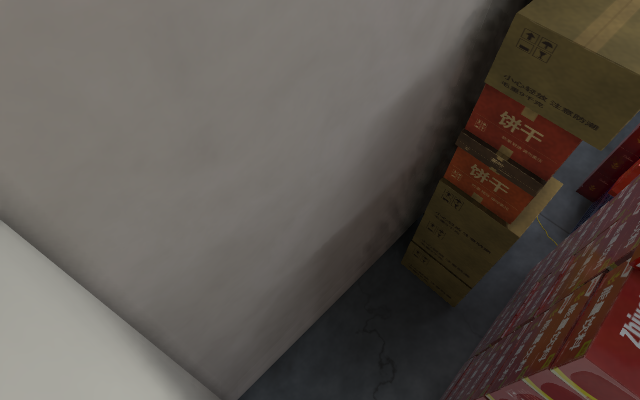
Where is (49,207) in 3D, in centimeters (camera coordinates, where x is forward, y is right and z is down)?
(59.4, -38.1, 1.1)

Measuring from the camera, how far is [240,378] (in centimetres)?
202.5

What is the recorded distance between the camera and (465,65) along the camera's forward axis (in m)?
1.571

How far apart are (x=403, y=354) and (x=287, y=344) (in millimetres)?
671

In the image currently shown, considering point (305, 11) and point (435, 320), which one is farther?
point (435, 320)

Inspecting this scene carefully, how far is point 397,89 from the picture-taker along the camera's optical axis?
1.242m

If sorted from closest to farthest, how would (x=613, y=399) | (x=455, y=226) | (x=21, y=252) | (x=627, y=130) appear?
1. (x=21, y=252)
2. (x=613, y=399)
3. (x=455, y=226)
4. (x=627, y=130)

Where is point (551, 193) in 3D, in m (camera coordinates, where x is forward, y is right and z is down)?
(1.922, 1.055, -0.030)

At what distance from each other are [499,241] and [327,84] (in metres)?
1.327

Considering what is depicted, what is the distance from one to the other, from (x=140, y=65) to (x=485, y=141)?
4.473ft

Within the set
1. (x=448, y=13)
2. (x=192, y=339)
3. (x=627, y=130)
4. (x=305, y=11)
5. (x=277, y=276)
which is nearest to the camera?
(x=305, y=11)

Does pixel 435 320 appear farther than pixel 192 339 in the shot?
Yes

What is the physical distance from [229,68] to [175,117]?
0.118 meters

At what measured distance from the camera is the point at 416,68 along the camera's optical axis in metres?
1.249

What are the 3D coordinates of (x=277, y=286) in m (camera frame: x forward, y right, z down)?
(1.565, -0.158, 0.321)

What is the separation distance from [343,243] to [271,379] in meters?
0.991

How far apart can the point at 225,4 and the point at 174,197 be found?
35.9cm

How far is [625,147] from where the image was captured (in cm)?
262.0

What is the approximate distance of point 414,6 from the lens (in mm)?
1006

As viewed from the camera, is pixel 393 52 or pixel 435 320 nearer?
pixel 393 52

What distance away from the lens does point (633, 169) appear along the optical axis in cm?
219.6

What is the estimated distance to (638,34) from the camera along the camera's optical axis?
1.177 metres

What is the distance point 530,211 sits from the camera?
186.6 centimetres
